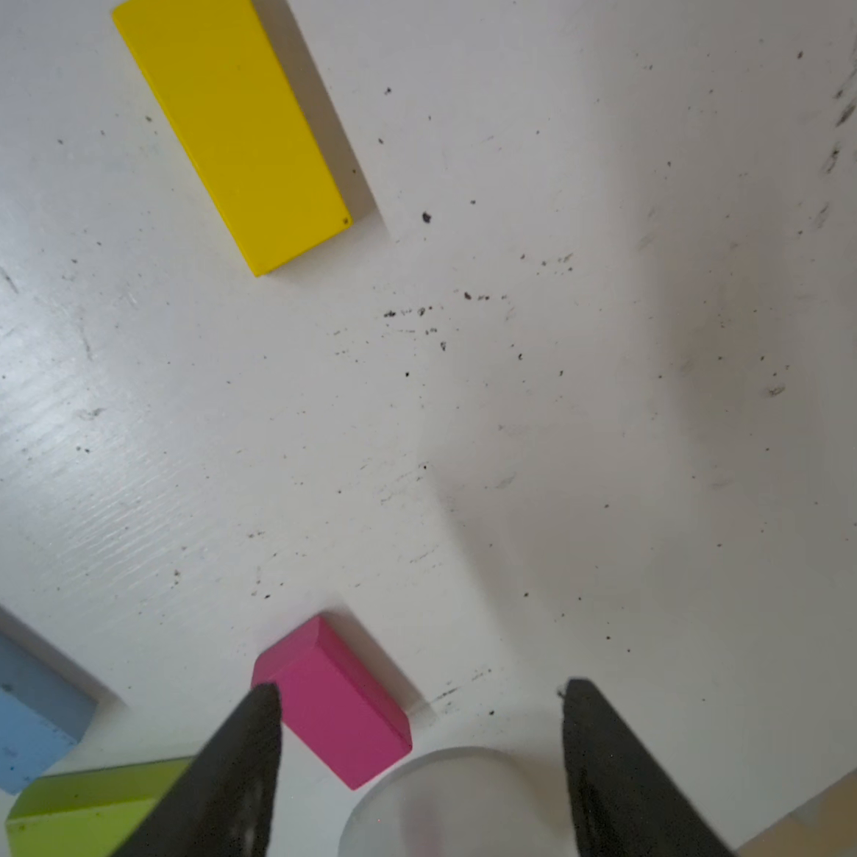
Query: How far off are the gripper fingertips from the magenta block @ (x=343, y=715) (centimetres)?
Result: 9.6 cm, roughly.
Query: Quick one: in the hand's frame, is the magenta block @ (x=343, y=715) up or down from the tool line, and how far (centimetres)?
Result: The gripper should go 7.5 cm down.
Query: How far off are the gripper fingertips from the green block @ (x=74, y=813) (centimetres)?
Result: 15.2 cm, roughly.
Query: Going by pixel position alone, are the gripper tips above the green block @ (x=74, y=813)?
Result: Yes.
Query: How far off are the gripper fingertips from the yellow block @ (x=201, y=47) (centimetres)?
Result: 14.8 cm, roughly.
